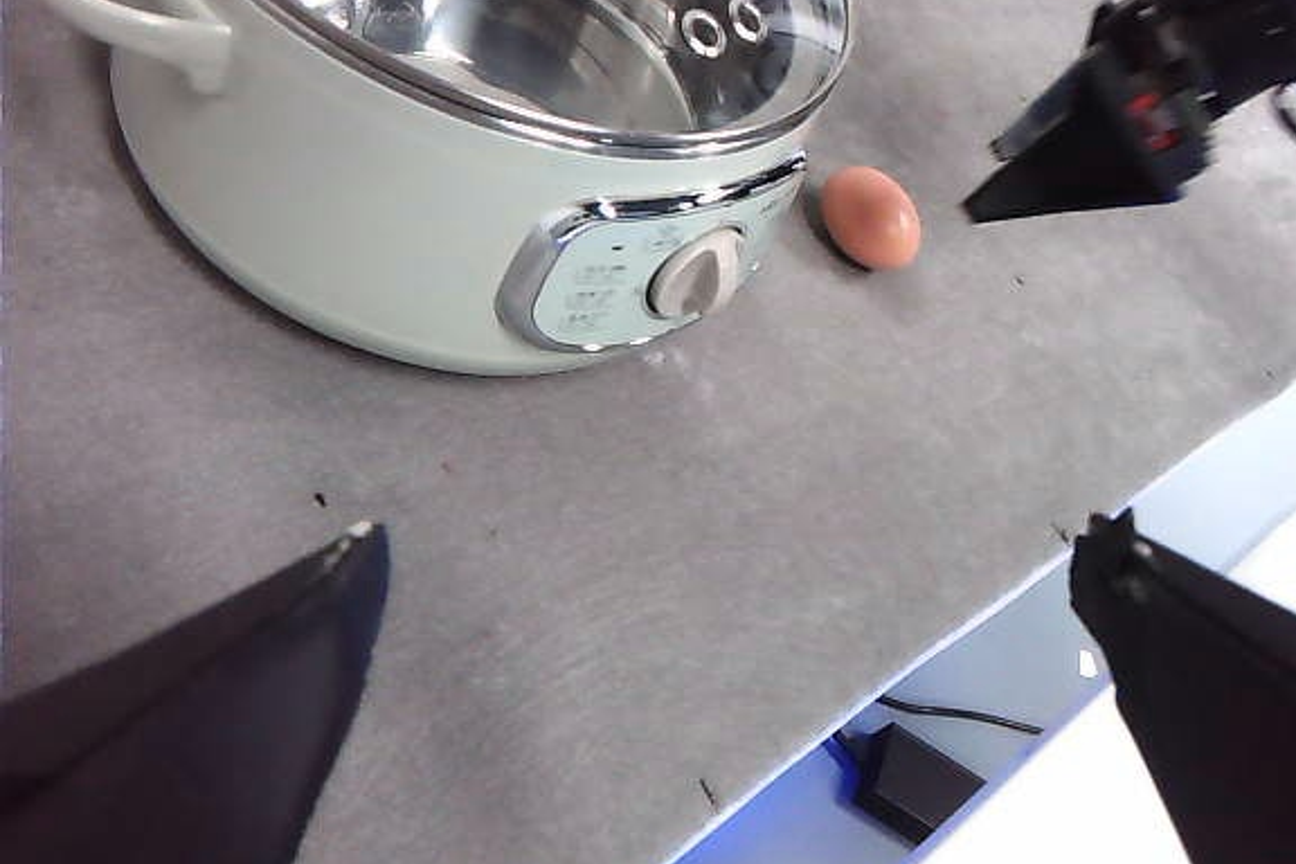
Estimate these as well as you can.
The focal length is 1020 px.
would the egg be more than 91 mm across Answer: no
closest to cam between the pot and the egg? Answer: the pot
